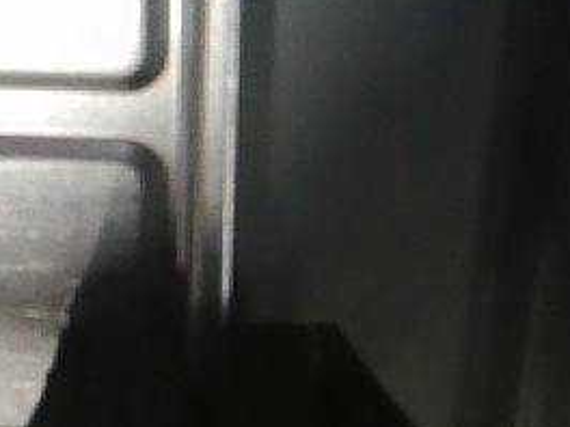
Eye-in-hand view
Compute the depth of point 545,346 in camera coordinates.
Answer:
0.130 metres
Depth of point 175,190 from the viewer?
Answer:
0.119 metres
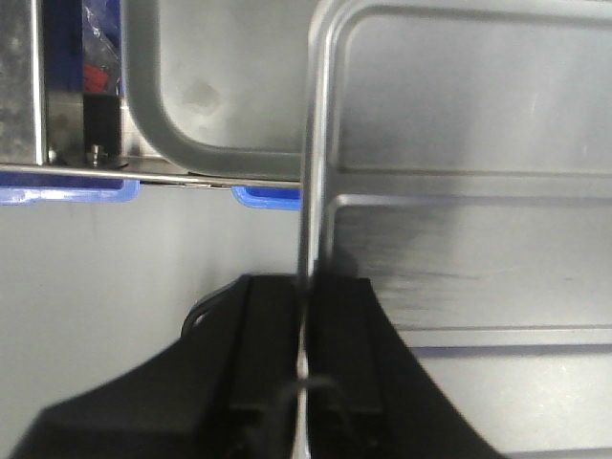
Compute the depth of point 424,295 in camera coordinates.
Answer:
0.136 metres
Depth of point 544,416 from the viewer?
Answer:
0.149 metres
